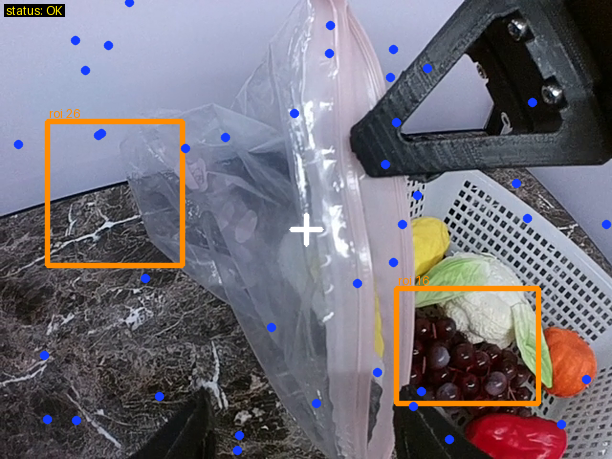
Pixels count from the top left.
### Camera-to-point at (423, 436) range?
62 mm.

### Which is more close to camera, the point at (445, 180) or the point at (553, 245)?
The point at (553, 245).

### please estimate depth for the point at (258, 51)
424 mm.

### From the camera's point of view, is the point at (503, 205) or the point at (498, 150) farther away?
The point at (503, 205).

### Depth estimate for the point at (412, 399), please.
76 mm.

